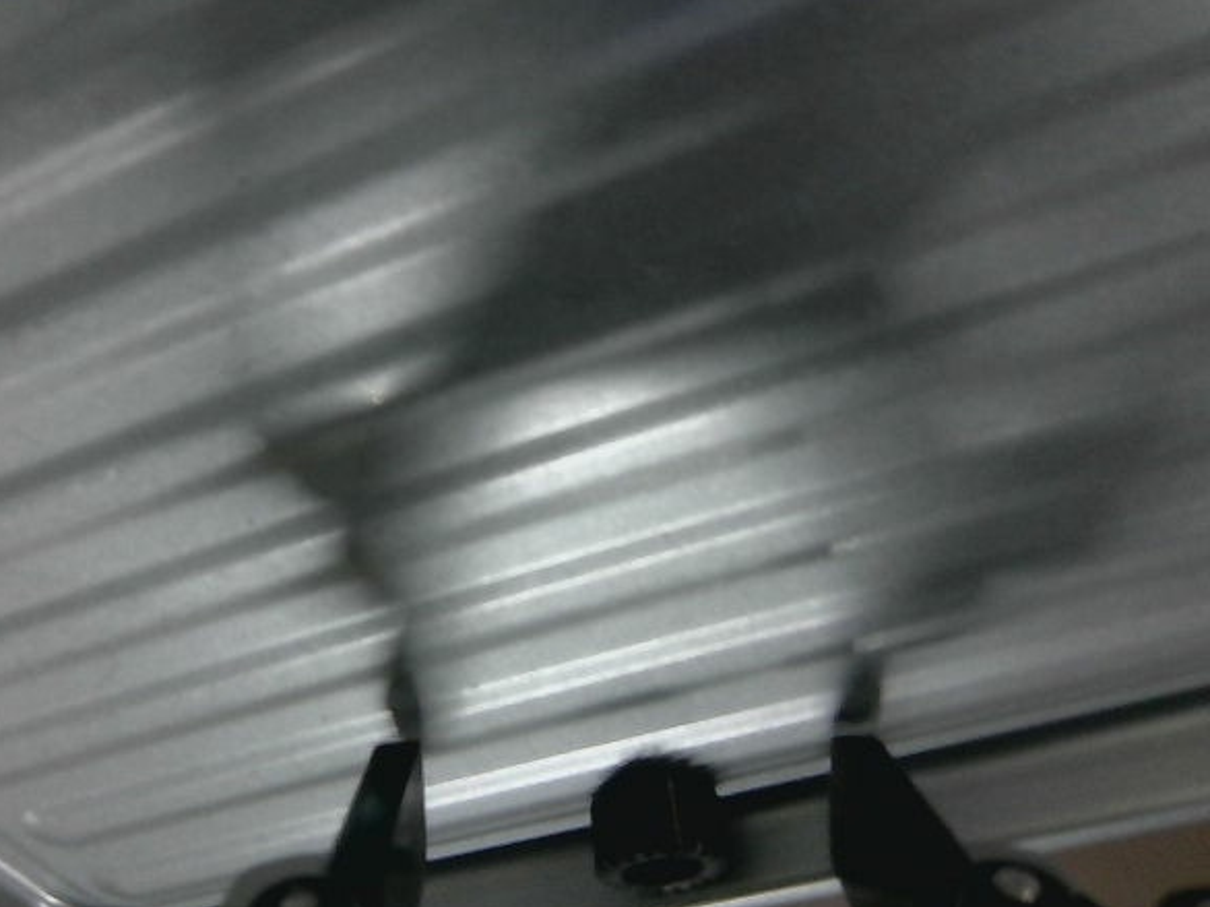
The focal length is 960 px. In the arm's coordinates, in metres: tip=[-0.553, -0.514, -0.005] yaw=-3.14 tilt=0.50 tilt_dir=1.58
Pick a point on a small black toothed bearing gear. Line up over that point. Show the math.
Small black toothed bearing gear: pixel (657, 810)
Going straight down, the gripper lands at: (624, 786)
Offset right in the picture: about 0.004 m
Offset up in the picture: about 0.005 m, after correcting for the viewing angle (in raw pixels, the point is below the landing spot)
Picture right, in the arm's axes = (cos(yaw), sin(yaw)) = (cos(-3.14), sin(-3.14)) = (-1.000, -0.002)
Picture up, in the arm's axes = (-sin(yaw), cos(yaw)) = (0.002, -1.000)
Move = offset right * picture right + offset up * picture up = 0.004 * (-1.000, -0.002) + 0.005 * (0.002, -1.000) = (-0.004, -0.005) m
Target = tip + move = (-0.553, -0.514) + (-0.004, -0.005) = (-0.557, -0.519) m
Length of the move = sqrt((-0.004)^2 + (-0.005)^2) = 0.006 m
Already lined up (within 0.02 m)? 0.006 < 0.02, so yes
